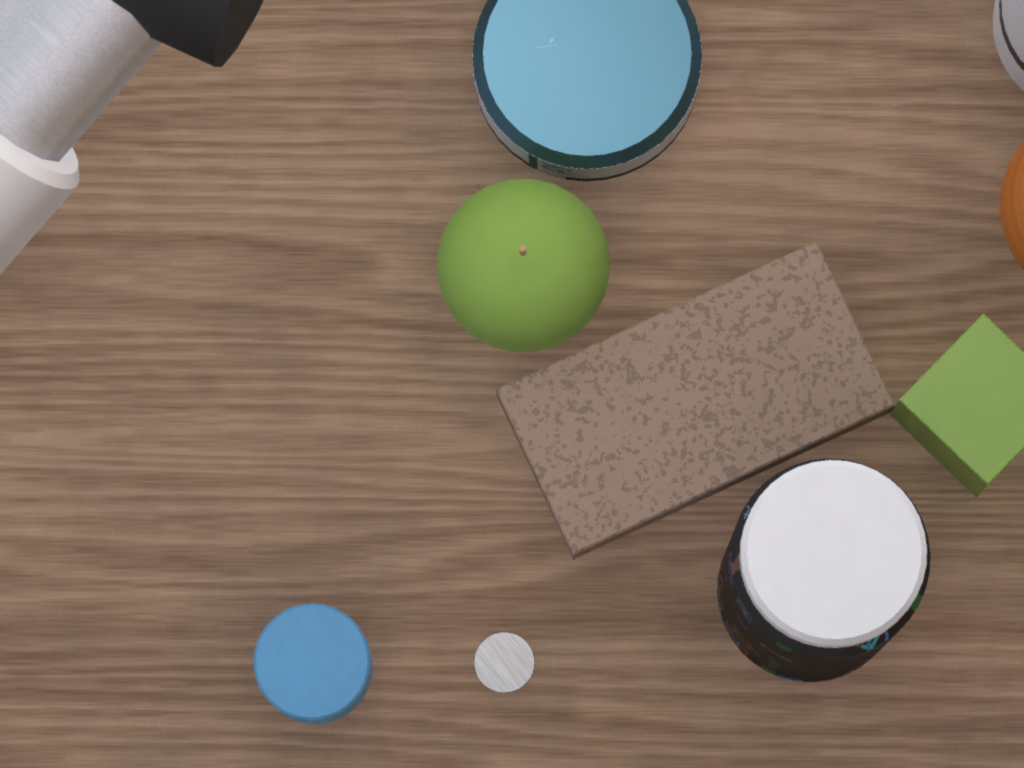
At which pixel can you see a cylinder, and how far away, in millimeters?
(313, 663), 1611 millimeters

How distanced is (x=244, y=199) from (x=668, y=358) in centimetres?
17.2

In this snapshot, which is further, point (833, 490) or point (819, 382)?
point (819, 382)

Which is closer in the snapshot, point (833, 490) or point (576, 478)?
point (833, 490)

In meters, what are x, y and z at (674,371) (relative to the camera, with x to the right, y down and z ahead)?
(0.060, -0.005, 1.631)

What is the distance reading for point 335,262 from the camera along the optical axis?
1.659m

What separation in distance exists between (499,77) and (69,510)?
227 millimetres

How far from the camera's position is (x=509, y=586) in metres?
1.643

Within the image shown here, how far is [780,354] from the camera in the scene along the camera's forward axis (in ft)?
5.354

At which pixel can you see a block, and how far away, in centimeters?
(970, 406), 160.5 centimeters

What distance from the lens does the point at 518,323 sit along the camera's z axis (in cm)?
160.6

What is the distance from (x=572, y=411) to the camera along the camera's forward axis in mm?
1630

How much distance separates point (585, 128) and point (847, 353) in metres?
0.127

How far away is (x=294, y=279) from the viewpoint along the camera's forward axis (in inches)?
65.30

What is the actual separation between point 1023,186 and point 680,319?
0.444 feet

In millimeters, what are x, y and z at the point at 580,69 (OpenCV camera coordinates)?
(25, -116, 1633)

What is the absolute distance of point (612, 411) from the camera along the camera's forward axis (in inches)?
64.16

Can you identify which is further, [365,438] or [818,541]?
[365,438]

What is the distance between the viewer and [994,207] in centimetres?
166.0
